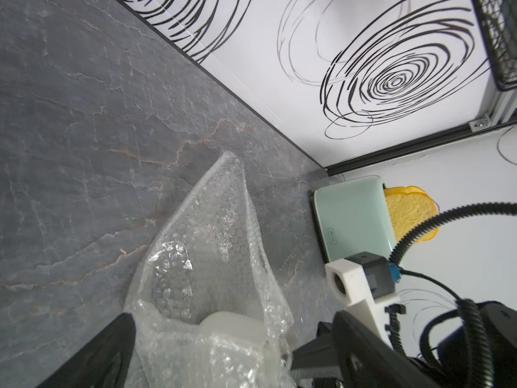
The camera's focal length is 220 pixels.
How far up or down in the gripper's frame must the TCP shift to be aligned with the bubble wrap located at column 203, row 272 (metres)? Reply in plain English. In the gripper frame, the vertical correction needed to align with the bubble wrap located at column 203, row 272 is 0.111 m down.
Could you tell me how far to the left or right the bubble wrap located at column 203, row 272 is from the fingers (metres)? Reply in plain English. Measured left/right from the fingertips, the bubble wrap located at column 203, row 272 sits 0.035 m left.
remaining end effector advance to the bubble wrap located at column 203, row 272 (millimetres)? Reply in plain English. Along the tool axis, the bubble wrap located at column 203, row 272 sits beyond the tool tip by 135 mm.
